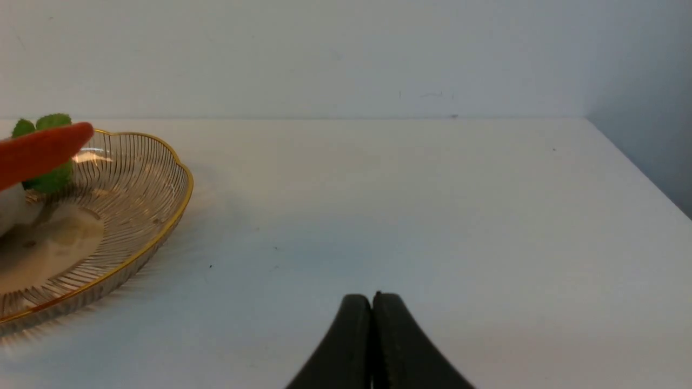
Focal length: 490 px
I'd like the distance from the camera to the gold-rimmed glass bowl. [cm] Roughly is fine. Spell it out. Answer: thirty-seven centimetres
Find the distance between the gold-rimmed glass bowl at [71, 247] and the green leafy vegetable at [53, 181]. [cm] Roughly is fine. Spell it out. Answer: seven centimetres
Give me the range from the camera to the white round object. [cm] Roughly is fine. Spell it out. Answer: thirty-seven centimetres
